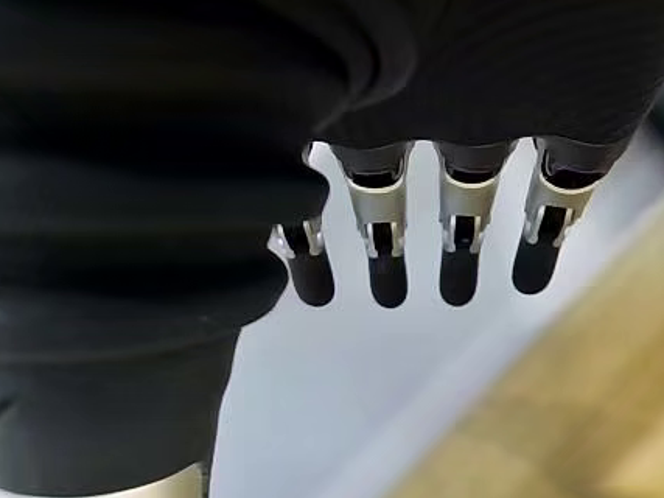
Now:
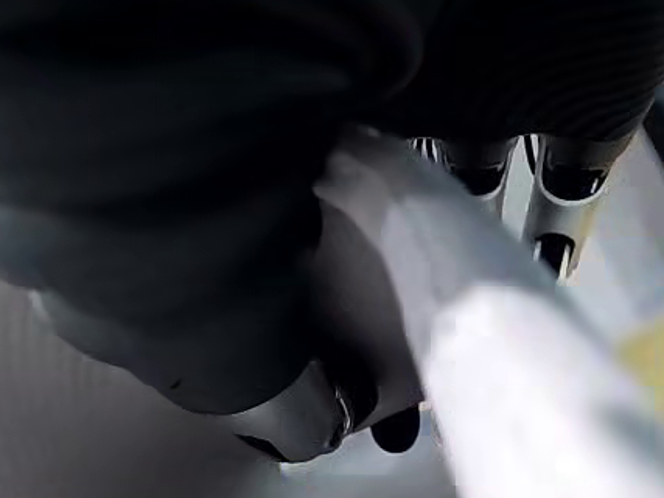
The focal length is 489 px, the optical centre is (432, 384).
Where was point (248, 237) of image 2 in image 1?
on the gripper
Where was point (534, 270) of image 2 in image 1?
moved
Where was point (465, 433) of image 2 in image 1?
moved
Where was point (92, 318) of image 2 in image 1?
on the gripper
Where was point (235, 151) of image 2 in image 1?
on the gripper
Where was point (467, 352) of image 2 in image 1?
moved
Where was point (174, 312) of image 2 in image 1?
on the gripper
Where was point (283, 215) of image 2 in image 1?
on the gripper
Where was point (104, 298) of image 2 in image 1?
on the gripper
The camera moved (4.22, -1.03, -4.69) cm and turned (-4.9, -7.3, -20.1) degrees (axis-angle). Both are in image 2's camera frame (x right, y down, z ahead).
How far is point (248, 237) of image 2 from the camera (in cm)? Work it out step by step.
In image 1: it moves with the camera, so can't triangulate
Depth ≈ 6.0 cm
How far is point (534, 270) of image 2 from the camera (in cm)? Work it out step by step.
In image 1: it moved, so can't triangulate
Depth ≈ 6.6 cm
